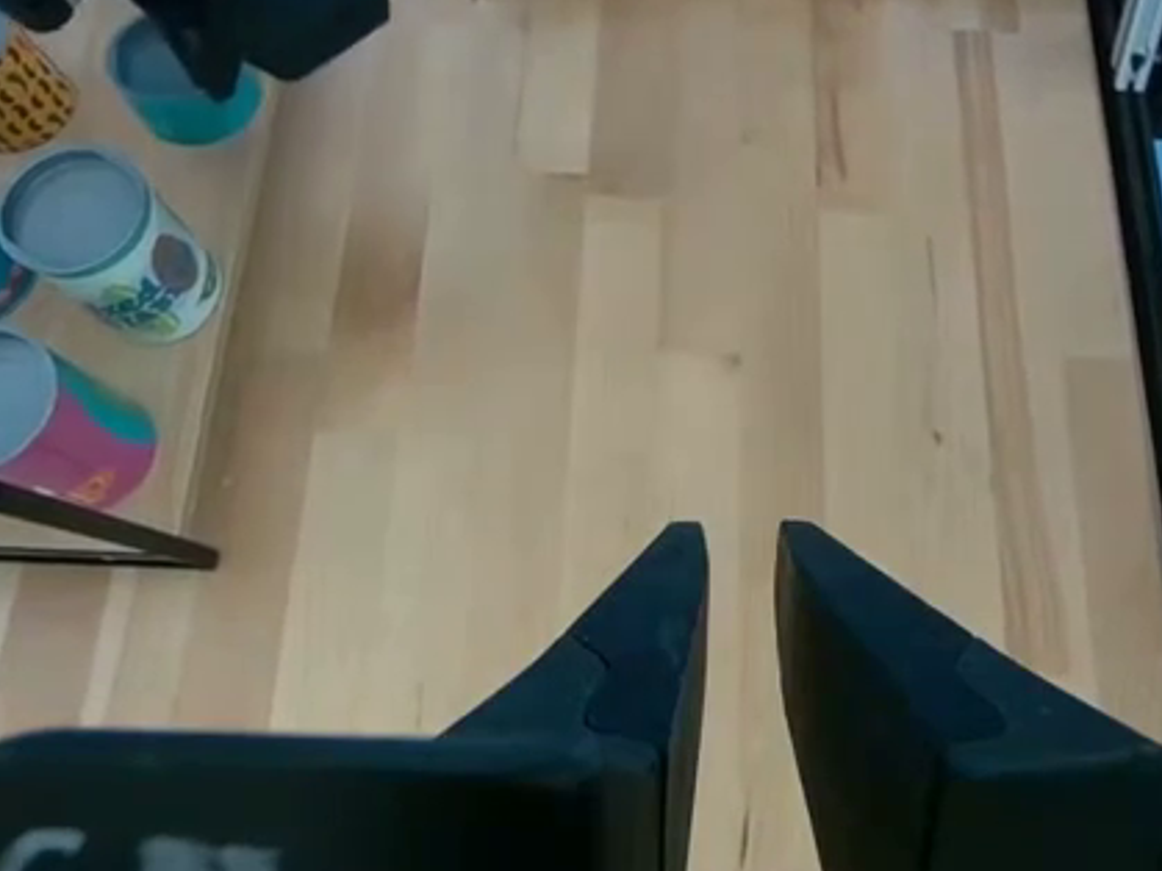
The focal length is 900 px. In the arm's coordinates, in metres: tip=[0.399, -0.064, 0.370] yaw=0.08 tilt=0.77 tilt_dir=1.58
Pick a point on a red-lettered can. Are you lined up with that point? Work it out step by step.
Red-lettered can: at (6, 417)
Where the gripper would land, going straight down: (627, 740)
Error right in the image ≈ -0.260 m
Error up in the image ≈ 0.116 m
Image right, in the arm's axes = (cos(yaw), sin(yaw)) = (cos(0.08), sin(0.08)) = (0.997, 0.080)
Image up, in the arm's axes = (-sin(yaw), cos(yaw)) = (-0.080, 0.997)
Move = error right × image right + error up × image up = -0.260 × (0.997, 0.080) + 0.116 × (-0.080, 0.997) = (-0.269, 0.095) m
Target = tip + move = (0.399, -0.064) + (-0.269, 0.095) = (0.130, 0.031) m
Length of the move = √((-0.269)² + 0.095²) = 0.285 m
Lined up (within 0.02 m)? 0.285 ≥ 0.02, so no
